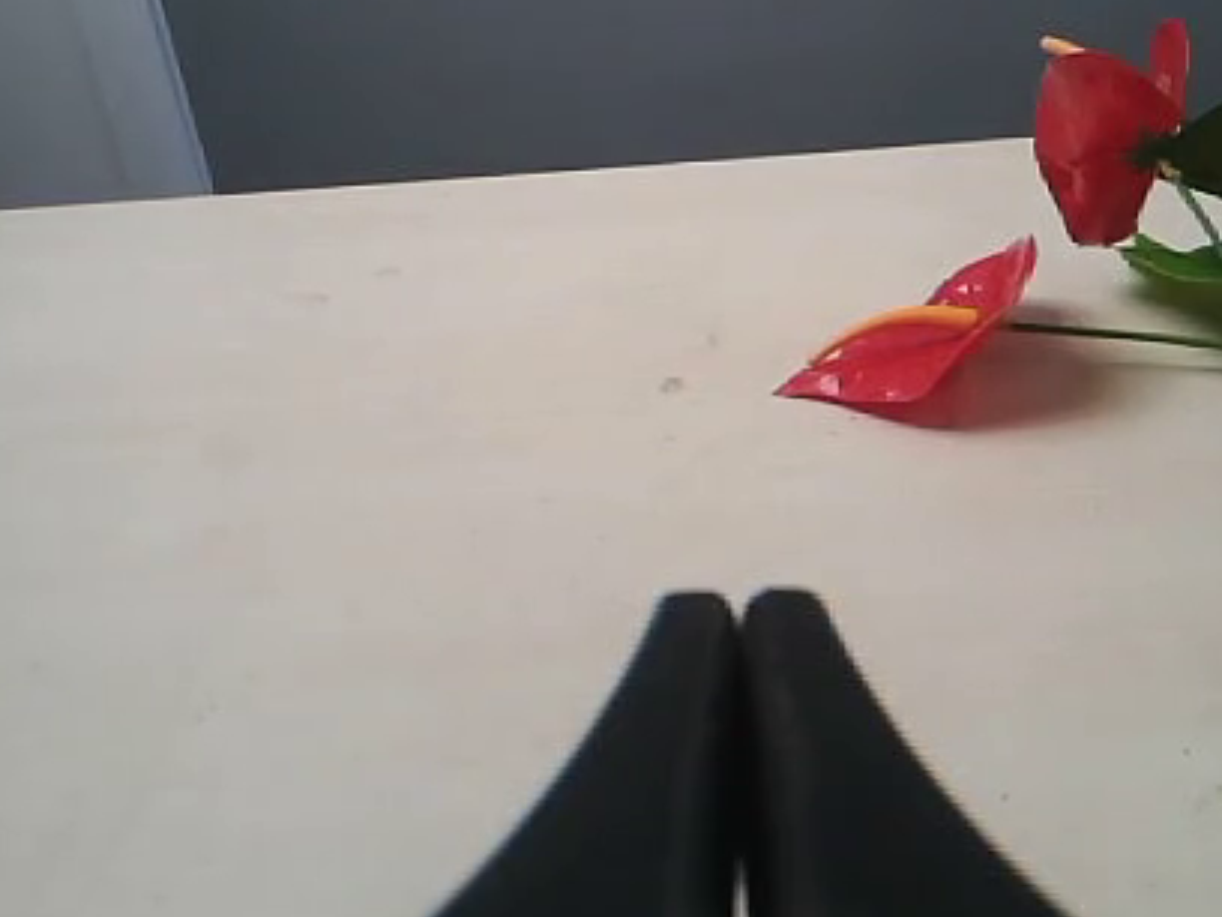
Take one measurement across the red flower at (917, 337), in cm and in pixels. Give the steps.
Physical size ≈ 2.8 cm
Opposite edges: (903, 311), (940, 379)
Size in the image = √((940 − 903)² + (379 − 311)²) = 77 px
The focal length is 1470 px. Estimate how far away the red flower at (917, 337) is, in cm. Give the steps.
Depth = focal length × physical size ÷ size in the image = 1470 × 2.8 ÷ 77 = 53.5 cm
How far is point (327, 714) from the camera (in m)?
0.404
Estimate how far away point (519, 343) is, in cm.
57.9
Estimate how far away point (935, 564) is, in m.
0.440
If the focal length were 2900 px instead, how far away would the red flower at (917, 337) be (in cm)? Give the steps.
Depth = focal length × physical size ÷ size in the image = 2900 × 2.8 ÷ 77 = 105.5 cm
